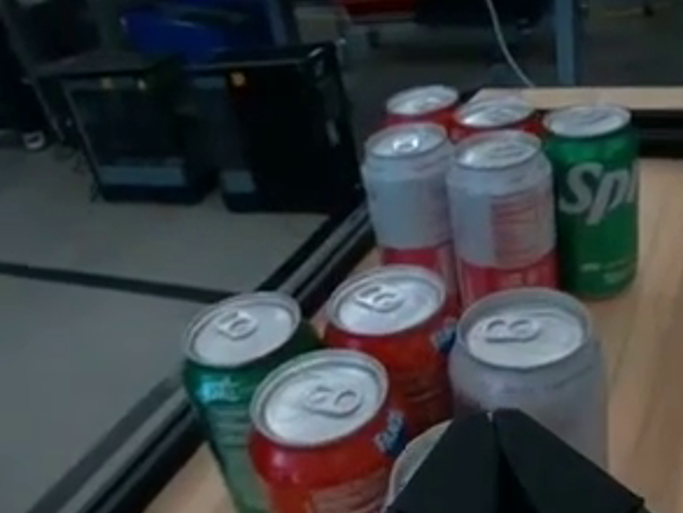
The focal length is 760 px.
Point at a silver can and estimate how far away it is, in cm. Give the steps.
Location: (527, 355)
Edges: (460, 334), (605, 388)
Span in the image = √((605 - 460)² + (388 - 334)²) = 155 px
Actual span ≈ 6.2 cm
Depth = focal length × actual span / span in the image = 760 × 6.2 / 155 = 30.4 cm
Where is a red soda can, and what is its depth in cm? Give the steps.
Location: (502, 201)
Edges: (454, 222), (553, 211)
Span in the image = √((553 - 454)² + (222 - 211)²) = 100 px
Actual span ≈ 6.2 cm
Depth = focal length × actual span / span in the image = 760 × 6.2 / 100 = 47.1 cm
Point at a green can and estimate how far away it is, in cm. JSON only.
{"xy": [588, 134], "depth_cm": 46.3}
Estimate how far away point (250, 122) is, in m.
2.67
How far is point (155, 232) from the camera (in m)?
2.81
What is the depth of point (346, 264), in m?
0.61
